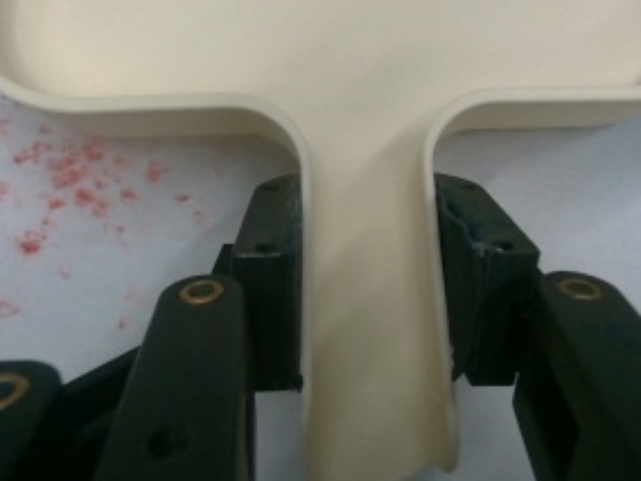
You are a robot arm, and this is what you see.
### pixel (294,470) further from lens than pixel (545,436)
yes

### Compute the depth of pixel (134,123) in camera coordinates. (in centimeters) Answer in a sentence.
From where the picture was taken, pixel (134,123) is about 9.7 centimetres away.

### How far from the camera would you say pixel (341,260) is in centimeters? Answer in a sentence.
The distance between the camera and pixel (341,260) comes out to 10.0 centimetres.

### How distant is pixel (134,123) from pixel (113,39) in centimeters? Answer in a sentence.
The Euclidean distance from pixel (113,39) to pixel (134,123) measures 3.1 centimetres.

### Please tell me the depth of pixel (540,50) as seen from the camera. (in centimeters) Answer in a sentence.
Pixel (540,50) is at a depth of 10.8 centimetres.

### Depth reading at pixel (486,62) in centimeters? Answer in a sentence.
Along the camera's viewing axis, pixel (486,62) is 10.9 centimetres out.

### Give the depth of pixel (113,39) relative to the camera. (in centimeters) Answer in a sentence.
The scene depth at pixel (113,39) is 11.5 centimetres.

